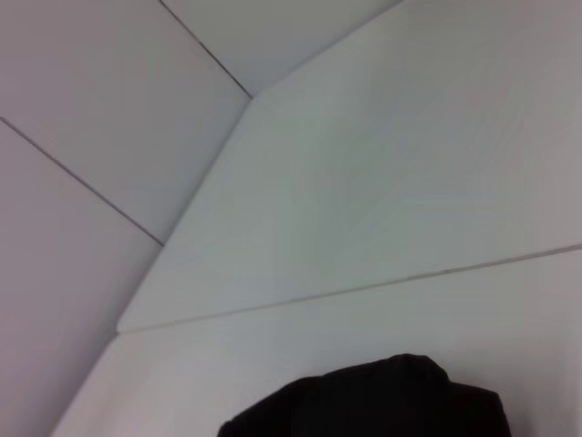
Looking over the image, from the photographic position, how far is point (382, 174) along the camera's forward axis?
23.74 inches

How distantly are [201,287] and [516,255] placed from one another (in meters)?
0.45

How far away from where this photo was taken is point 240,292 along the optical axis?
25.63 inches

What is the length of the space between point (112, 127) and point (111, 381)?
16.89 inches

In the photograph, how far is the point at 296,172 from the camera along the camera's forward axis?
771 mm

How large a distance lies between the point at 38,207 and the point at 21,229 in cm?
4.3

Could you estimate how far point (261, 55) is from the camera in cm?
107.8

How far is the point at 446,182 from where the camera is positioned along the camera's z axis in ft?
1.69

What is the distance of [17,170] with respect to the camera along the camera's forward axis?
830mm

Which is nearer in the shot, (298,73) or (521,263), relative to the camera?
(521,263)

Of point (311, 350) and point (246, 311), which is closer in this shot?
point (311, 350)

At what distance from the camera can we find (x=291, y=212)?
27.47 inches

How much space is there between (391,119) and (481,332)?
360 millimetres

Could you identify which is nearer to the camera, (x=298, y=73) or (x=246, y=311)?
(x=246, y=311)

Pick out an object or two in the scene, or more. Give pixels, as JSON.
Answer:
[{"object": "shirt", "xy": [382, 401]}]

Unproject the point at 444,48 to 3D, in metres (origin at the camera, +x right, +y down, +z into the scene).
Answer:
(0.188, -0.218, 0.704)

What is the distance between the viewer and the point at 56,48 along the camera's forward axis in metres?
0.89

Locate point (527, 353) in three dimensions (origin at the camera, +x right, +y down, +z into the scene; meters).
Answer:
(0.142, 0.082, 0.342)
